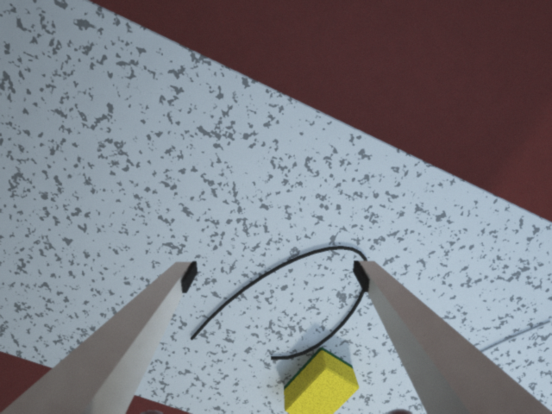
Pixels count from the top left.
nearer item, the spot at pixel (190,34) vs the sponge located at (320,385) ... the sponge located at (320,385)
nearer item, the spot at pixel (417,242) vs the spot at pixel (503,39) ... the spot at pixel (417,242)
nearer item, the spot at pixel (315,266) vs the spot at pixel (150,78) ... the spot at pixel (150,78)
the spot at pixel (159,159) range from camera ... 346 mm
depth reading for the spot at pixel (159,81) ... 321 mm
distance between the spot at pixel (159,81) and the sponge located at (320,385) ... 456 mm
